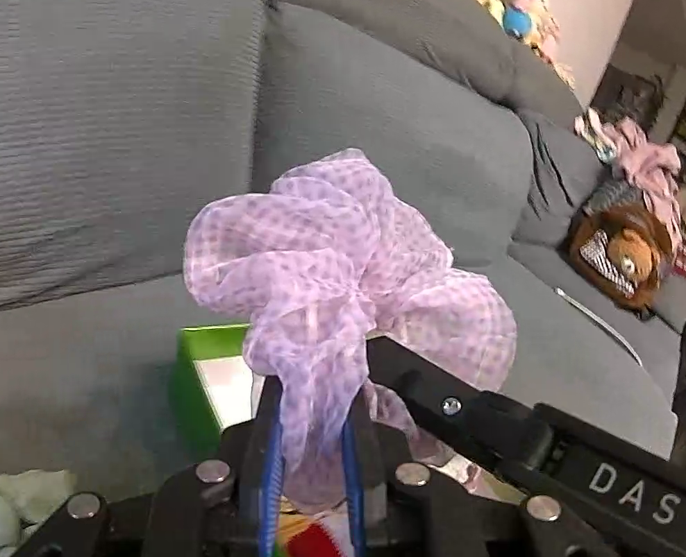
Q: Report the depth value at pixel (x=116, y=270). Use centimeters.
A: Depth: 37.3cm.
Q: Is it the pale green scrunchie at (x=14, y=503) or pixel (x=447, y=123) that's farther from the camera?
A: Pixel (x=447, y=123), it's more distant.
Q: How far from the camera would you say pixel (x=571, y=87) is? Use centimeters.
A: Looks like 124.7cm.
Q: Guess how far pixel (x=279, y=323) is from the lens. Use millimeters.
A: Roughly 105mm.
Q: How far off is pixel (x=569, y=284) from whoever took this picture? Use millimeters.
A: It's about 955mm away.
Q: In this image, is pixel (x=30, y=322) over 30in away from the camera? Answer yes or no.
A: No
